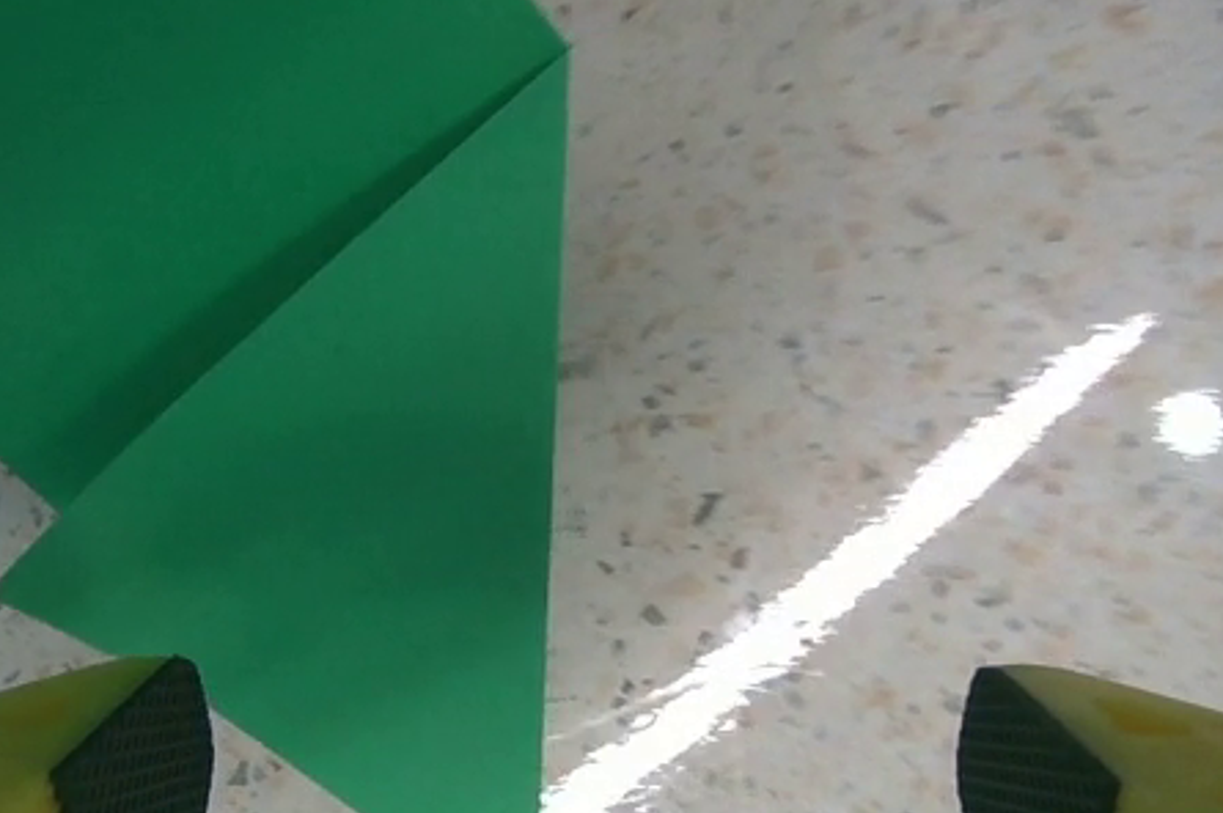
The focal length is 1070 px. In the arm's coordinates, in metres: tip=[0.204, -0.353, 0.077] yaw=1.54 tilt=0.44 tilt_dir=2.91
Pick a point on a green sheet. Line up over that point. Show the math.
Green sheet: at (108, 75)
Spot straight below the gripper: (546, 545)
Error right in the image ~ -0.058 m
Error up in the image ~ 0.064 m
Image right, in the arm's axes = (cos(yaw), sin(yaw)) = (cos(1.54), sin(1.54)) = (0.031, 1.000)
Image up, in the arm's axes = (-sin(yaw), cos(yaw)) = (-1.000, 0.031)
Move = error right * image right + error up * image up = -0.058 * (0.031, 1.000) + 0.064 * (-1.000, 0.031) = (-0.066, -0.056) m
Target = tip + move = (0.204, -0.353) + (-0.066, -0.056) = (0.138, -0.409) m
Distance to move = sqrt((-0.066)**2 + (-0.056)**2) = 0.087 m
Lined up to begin with (within 0.02 m)? 0.087 >= 0.02, so no
